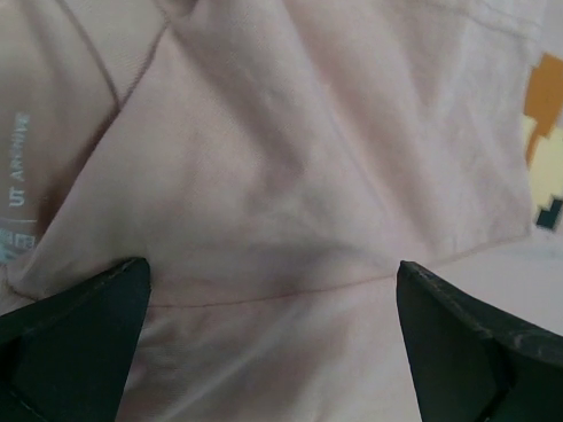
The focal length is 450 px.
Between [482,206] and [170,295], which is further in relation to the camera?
[482,206]

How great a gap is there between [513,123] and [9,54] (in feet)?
0.648

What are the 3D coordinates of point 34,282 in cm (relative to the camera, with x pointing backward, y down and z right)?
(-13.0, 2.1, -7.2)

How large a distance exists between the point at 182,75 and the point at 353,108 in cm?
6.3

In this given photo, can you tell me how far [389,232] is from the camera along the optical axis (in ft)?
0.591

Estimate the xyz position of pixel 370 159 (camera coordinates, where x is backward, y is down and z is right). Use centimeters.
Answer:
(-17.5, -2.0, 3.5)

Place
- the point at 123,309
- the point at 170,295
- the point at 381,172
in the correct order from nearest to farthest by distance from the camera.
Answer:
the point at 123,309 < the point at 170,295 < the point at 381,172

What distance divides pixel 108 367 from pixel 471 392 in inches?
3.51

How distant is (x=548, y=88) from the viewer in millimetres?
209

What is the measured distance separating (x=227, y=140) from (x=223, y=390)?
9.3cm

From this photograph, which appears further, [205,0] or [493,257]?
[493,257]

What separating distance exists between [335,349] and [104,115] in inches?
4.82

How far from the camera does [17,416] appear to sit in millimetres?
79

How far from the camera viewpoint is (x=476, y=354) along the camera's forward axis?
84 millimetres

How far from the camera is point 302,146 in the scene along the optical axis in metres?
0.148

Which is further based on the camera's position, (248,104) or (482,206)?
(482,206)

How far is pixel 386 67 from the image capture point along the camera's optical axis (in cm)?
16.6

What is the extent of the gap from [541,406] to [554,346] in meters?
0.018

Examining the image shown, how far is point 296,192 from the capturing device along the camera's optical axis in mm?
151

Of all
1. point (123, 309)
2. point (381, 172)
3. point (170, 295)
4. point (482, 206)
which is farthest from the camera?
point (482, 206)

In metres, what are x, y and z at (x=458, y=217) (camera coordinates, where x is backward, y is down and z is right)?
(-0.201, 0.003, 0.079)

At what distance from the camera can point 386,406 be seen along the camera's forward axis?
218mm

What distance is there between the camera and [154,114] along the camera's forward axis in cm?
13.4
